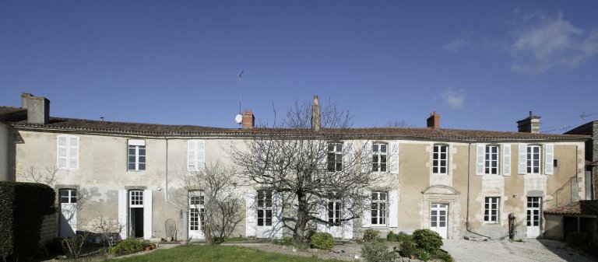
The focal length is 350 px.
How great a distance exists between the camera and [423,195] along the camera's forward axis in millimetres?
17453

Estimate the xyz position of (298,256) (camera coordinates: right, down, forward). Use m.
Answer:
(-0.01, 4.70, 12.95)

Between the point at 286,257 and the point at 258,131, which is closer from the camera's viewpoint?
the point at 286,257

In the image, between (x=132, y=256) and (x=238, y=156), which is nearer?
(x=132, y=256)

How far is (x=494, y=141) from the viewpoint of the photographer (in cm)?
1786

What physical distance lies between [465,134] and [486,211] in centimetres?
414

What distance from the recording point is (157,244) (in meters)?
15.4

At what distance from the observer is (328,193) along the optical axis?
14.5m

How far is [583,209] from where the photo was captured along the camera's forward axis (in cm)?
1677

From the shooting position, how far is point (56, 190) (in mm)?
16031

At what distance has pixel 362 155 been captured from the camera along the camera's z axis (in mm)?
16297

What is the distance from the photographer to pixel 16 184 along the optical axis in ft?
41.2

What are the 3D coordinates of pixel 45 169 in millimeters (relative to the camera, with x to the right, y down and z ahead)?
(-11670, 1793, 16000)

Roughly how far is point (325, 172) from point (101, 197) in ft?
35.1

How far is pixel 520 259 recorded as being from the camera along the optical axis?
14188 mm

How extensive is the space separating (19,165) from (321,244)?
14031 mm

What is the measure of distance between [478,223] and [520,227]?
86.7 inches

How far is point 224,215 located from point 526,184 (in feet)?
50.6

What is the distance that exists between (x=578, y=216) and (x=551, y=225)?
4.13 ft

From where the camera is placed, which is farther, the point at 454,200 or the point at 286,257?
the point at 454,200

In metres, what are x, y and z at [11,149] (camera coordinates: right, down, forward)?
(-12.92, 0.84, 15.61)
